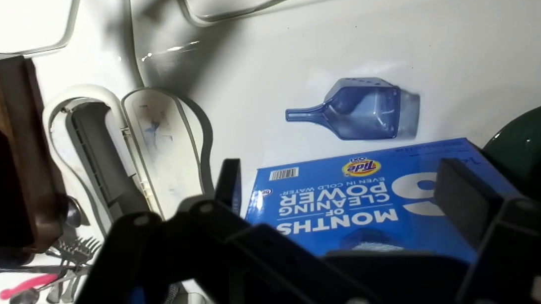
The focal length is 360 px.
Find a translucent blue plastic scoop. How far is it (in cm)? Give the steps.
Position in the image: (357, 111)
Edge pixels: (344, 78), (344, 139)
Apparent span = 139 - 78 = 61 px
Physical span ≈ 7.7 cm
Distance = focal length * physical span / apparent span = 360 * 7.7 / 61 = 45.4 cm
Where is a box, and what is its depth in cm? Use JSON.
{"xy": [343, 202], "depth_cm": 39.4}
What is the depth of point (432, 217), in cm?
34.0
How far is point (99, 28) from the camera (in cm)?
49.0
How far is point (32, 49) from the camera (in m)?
0.50
